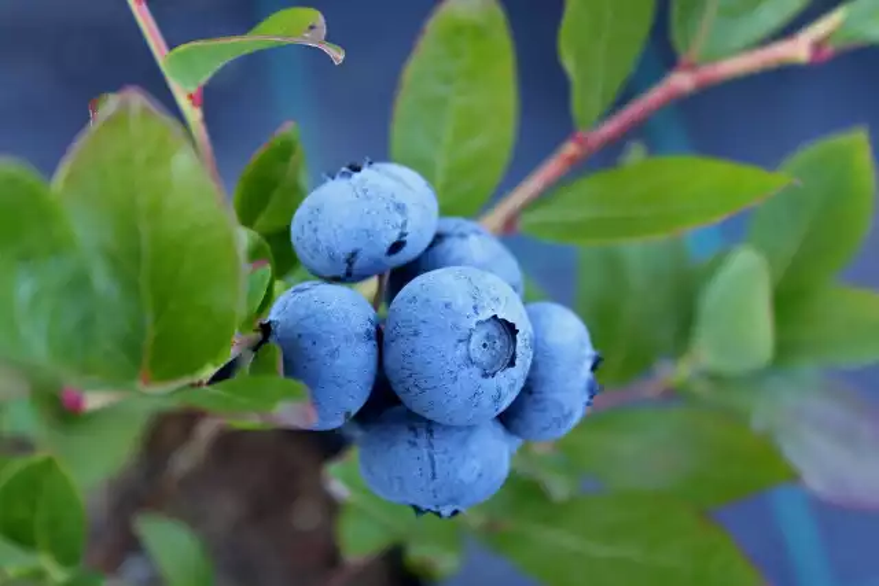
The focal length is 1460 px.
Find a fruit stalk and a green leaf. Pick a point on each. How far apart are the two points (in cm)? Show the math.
Fruit stalk: pixel (657, 100), depth ~ 18.4 cm
Green leaf: pixel (647, 201), depth ~ 17.6 cm
Offset across the image ~ 1.3 cm
Depth offset = 18.4 - 17.6 = 0.8 cm
Total distance = sqrt(offset across the image**2 + depth offset**2) = sqrt(1.3**2 + 0.8**2) = 1.5 cm
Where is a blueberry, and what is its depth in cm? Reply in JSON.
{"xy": [456, 345], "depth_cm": 13.4}
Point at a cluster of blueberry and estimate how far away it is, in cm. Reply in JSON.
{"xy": [425, 341], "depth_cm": 13.4}
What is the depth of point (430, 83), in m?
0.177
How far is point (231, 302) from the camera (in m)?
0.125
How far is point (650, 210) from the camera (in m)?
0.175
